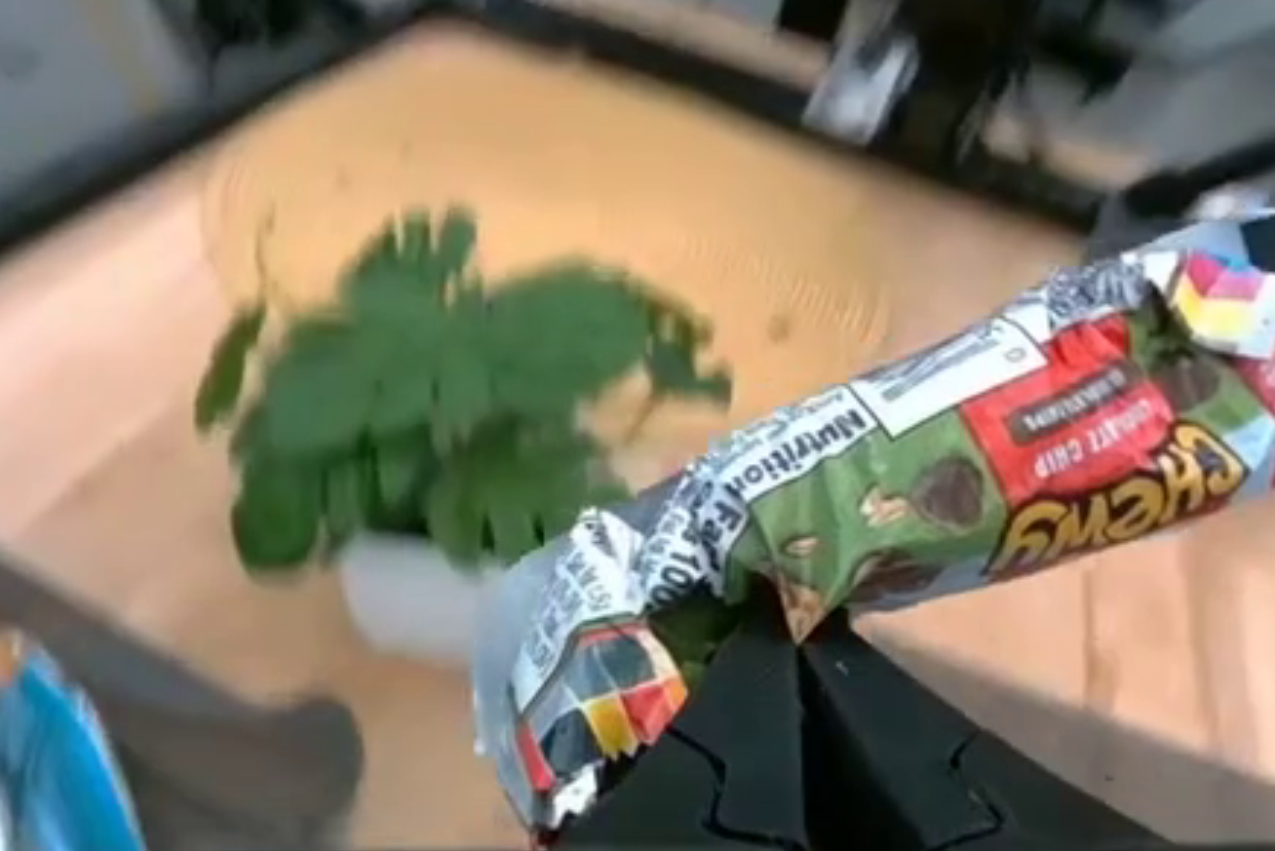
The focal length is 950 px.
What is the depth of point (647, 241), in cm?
52.5
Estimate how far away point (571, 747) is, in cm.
10.1
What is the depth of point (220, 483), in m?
0.351
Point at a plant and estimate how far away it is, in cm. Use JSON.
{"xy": [407, 434], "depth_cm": 21.7}
